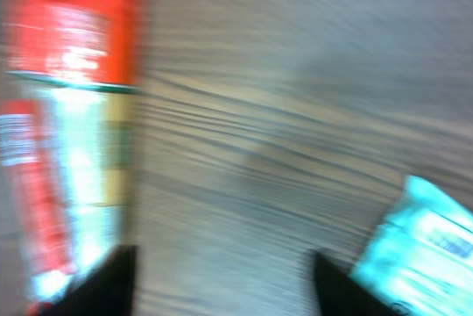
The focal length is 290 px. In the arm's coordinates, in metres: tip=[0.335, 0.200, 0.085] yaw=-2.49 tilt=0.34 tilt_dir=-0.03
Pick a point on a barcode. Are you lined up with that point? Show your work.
Barcode: at (448, 241)
Going straight down, the gripper lands at: (262, 180)
Error right in the picture ≈ 0.100 m
Error up in the picture ≈ -0.020 m
Picture right, in the arm's axes = (cos(yaw), sin(yaw)) = (cos(-2.49), sin(-2.49)) = (-0.795, -0.606)
Picture up, in the arm's axes = (-sin(yaw), cos(yaw)) = (0.606, -0.795)
Move = error right × picture right + error up × picture up = 0.100 × (-0.795, -0.606) + (-0.020) × (0.606, -0.795) = (-0.092, -0.045) m
Target = tip + move = (0.335, 0.200) + (-0.092, -0.045) = (0.243, 0.155) m
Length of the move = √((-0.092)² + (-0.045)²) = 0.102 m
Lined up (within 0.02 m)? 0.102 ≥ 0.02, so no
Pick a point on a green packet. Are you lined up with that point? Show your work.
Green packet: at (431, 266)
Going straight down, the gripper lands at: (262, 180)
Error right in the picture ≈ 0.095 m
Error up in the picture ≈ -0.034 m
Picture right, in the arm's axes = (cos(yaw), sin(yaw)) = (cos(-2.49), sin(-2.49)) = (-0.795, -0.606)
Picture up, in the arm's axes = (-sin(yaw), cos(yaw)) = (0.606, -0.795)
Move = error right × picture right + error up × picture up = 0.095 × (-0.795, -0.606) + (-0.034) × (0.606, -0.795) = (-0.096, -0.031) m
Target = tip + move = (0.335, 0.200) + (-0.096, -0.031) = (0.239, 0.169) m
Length of the move = √((-0.096)² + (-0.031)²) = 0.101 m
Lined up (within 0.02 m)? 0.101 ≥ 0.02, so no
